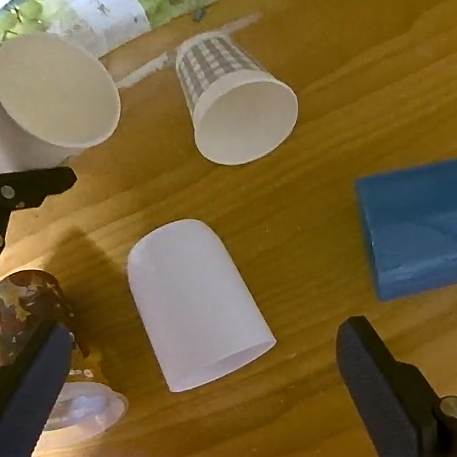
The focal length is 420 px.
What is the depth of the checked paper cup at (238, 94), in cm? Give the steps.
Real span ≈ 6.4 cm
Endpoints: (188, 108), (283, 82)
Span in the image = sqrt((283 - 188)^2 + (108 - 82)^2) = 98 px
Depth = focal length * real span / span in the image = 420 * 6.4 / 98 = 27.4 cm
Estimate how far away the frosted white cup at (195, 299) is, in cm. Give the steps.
Real span ≈ 6.4 cm
Endpoints: (143, 326), (241, 277)
Span in the image = sqrt((241 - 143)^2 + (326 - 277)^2) = 110 px
Depth = focal length * real span / span in the image = 420 * 6.4 / 110 = 24.4 cm
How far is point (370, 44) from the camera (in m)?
0.298
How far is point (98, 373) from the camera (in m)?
0.256
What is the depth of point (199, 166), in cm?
31.7
